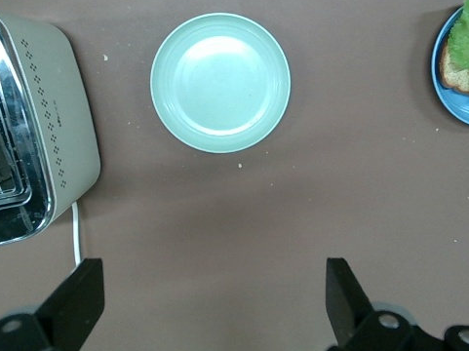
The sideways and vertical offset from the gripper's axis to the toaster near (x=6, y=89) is 22.1 cm left and 7.7 cm up.
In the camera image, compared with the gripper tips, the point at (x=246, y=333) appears lower.
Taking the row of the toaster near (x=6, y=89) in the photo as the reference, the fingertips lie below it.
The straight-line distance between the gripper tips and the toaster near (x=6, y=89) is 31.6 cm.
